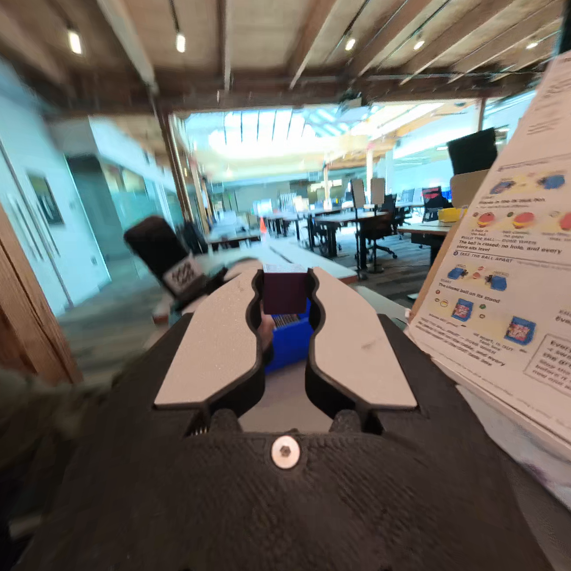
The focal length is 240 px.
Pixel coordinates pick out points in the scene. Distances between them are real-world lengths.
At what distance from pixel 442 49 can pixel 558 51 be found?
219.94 inches

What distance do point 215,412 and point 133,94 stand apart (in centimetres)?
596.2

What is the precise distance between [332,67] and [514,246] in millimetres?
6047

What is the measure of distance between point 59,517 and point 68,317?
14.537ft

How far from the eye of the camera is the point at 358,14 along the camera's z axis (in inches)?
133.37

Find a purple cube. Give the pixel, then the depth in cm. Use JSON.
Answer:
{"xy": [284, 292], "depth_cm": 13.2}

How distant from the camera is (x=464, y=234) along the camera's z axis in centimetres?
34.7

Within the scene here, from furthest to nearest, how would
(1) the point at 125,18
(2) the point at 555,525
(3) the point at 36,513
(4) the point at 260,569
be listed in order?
(1) the point at 125,18 → (3) the point at 36,513 → (2) the point at 555,525 → (4) the point at 260,569

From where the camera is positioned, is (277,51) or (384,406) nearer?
(384,406)

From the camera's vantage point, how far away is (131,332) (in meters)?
2.588

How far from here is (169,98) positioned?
4.255 m

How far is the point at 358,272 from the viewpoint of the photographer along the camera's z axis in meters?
3.311

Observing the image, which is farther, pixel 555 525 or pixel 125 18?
pixel 125 18

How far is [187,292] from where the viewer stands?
25.8 cm

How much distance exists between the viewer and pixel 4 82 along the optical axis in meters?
2.980

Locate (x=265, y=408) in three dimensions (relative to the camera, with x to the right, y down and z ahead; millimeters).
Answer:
(-36, 216, 420)

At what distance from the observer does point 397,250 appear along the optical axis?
14.240 feet

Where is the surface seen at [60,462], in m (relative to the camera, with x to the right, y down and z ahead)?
(-0.273, 0.215, 0.290)
